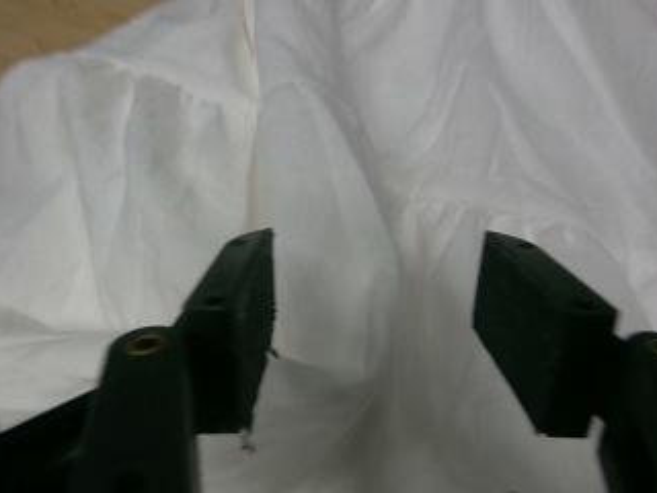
Operator: Which has more distance from the camera: pixel x=520, y=208 or pixel x=465, y=116?
Robot: pixel x=465, y=116
Operator: So which is further, pixel x=79, y=278 or pixel x=586, y=415?
Robot: pixel x=79, y=278
Operator: Can you tell how far pixel x=651, y=370 is from the camera?
Robot: 2.4 inches
Operator: Let me know whether pixel x=345, y=461 is farther from the camera than 3 inches. Write 1 for yes and 0 for no.
Robot: 1
Operator: How far does pixel x=586, y=415 sit from pixel x=520, y=208?
Robot: 5.2 inches
Operator: Say the depth of pixel x=469, y=282.
Robot: 6.8 inches
Operator: From pixel x=345, y=461, how far is pixel x=465, y=116?
Robot: 6.8 inches
